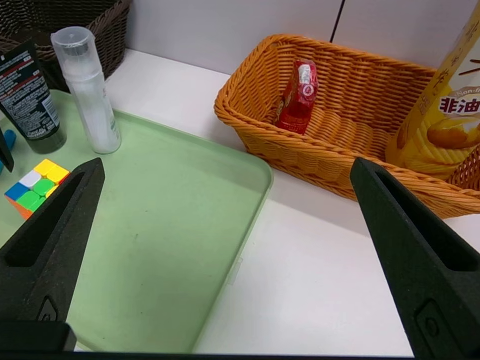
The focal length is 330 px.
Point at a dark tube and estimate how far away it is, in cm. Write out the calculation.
Location: (23, 99)
Opposite edges: (0, 56), (46, 138)
Size in the image = √((46 - 0)² + (138 - 56)²) = 94 px
Actual size ≈ 10.2 cm
Depth = focal length · actual size / size in the image = 330 · 10.2 / 94 = 35.8 cm
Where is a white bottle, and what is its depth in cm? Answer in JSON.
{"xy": [90, 95], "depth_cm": 34.7}
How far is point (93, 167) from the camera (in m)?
0.12
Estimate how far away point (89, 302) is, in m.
0.30
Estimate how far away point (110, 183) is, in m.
0.40
